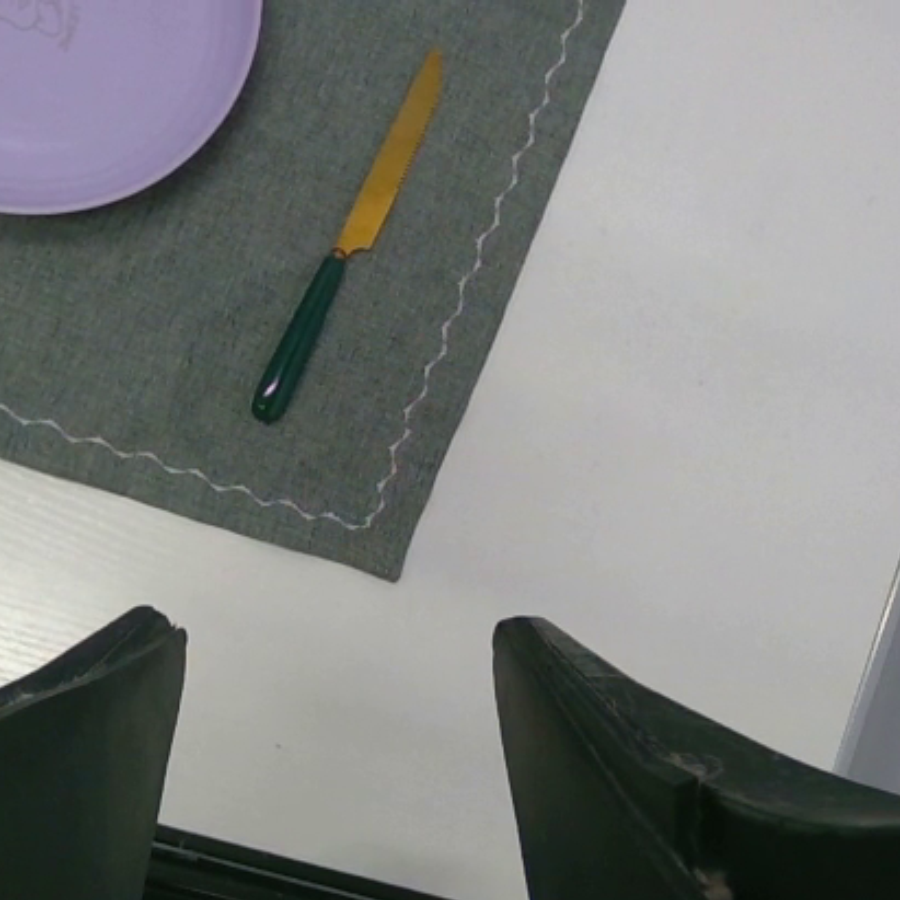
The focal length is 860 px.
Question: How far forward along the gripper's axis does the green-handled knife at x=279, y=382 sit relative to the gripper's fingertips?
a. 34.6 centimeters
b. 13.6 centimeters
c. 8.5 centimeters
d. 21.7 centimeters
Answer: d

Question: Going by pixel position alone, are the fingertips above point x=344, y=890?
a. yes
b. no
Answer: a

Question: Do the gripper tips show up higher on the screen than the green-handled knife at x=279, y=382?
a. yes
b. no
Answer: b

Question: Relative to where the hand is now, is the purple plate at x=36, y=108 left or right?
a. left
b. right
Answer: a

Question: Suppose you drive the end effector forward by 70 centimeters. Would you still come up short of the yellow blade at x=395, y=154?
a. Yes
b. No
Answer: b

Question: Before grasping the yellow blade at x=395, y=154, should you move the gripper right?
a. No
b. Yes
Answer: b

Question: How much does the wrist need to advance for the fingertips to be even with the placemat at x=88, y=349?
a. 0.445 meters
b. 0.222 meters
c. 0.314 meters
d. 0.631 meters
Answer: b

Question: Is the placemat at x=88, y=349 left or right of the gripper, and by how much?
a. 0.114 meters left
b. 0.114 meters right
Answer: a

